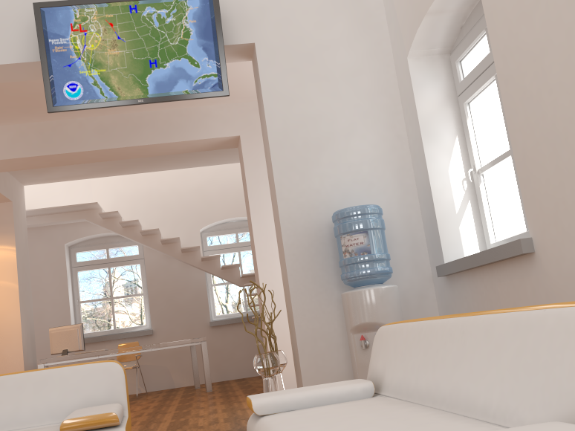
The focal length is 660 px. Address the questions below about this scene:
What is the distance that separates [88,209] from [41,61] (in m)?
5.84

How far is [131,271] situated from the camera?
13.2m

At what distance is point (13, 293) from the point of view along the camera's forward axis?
901 cm

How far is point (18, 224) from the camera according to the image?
9.45m

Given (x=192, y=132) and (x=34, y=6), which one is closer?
(x=34, y=6)

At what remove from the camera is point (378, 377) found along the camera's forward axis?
292 centimetres

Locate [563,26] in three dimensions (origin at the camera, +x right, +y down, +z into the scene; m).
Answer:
(1.27, -0.87, 3.06)

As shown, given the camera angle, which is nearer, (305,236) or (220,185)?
(305,236)

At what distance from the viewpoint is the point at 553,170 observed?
10.7 ft

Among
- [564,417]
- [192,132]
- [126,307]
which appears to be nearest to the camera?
[564,417]

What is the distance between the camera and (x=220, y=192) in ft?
38.0

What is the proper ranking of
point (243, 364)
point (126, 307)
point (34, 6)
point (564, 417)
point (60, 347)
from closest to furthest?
point (564, 417)
point (34, 6)
point (60, 347)
point (243, 364)
point (126, 307)

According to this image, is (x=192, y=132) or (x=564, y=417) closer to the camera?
(x=564, y=417)

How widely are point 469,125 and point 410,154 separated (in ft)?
1.79

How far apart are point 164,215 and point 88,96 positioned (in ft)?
21.3

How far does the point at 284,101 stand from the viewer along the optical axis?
5.26 m

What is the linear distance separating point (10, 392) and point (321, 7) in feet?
12.3

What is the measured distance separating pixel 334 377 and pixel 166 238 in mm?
5813

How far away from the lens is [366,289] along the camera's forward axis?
4.59 meters

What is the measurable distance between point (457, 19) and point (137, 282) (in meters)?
9.80

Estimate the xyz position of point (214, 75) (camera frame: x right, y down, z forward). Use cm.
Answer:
(-57, -109, 512)

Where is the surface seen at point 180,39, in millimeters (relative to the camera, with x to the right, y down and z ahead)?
(-823, -1355, 5067)

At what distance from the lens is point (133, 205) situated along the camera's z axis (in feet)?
37.3
